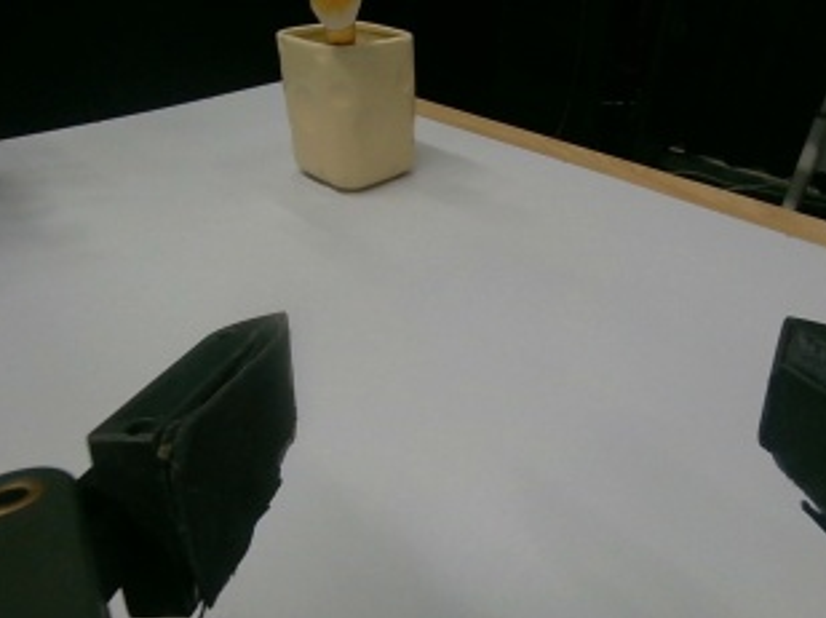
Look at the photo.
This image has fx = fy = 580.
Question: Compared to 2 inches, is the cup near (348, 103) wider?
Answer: Yes

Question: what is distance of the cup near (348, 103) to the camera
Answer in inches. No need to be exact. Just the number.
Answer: 17

